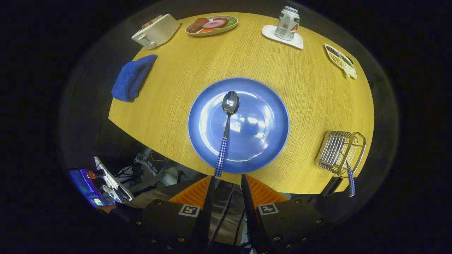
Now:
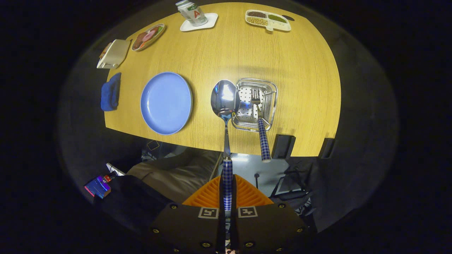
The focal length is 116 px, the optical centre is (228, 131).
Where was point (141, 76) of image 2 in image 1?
[194, 68]
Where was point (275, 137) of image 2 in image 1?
[330, 181]
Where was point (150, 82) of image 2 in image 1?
[219, 82]
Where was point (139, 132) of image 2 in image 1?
[162, 149]
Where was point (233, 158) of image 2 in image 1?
hidden
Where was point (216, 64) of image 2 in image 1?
[310, 97]
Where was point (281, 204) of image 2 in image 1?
on the gripper
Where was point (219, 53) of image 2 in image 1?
[312, 84]
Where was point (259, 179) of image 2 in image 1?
hidden
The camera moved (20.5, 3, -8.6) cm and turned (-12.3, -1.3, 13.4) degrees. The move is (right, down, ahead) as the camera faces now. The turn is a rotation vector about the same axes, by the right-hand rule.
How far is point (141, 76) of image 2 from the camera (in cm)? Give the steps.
Same point in image 1: (194, 68)
Lens distortion: too large to triangulate
Depth by eye: about 30.5 cm
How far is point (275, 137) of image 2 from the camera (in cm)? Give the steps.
Same point in image 1: (330, 181)
Lens distortion: too large to triangulate
Depth by eye: about 31.0 cm
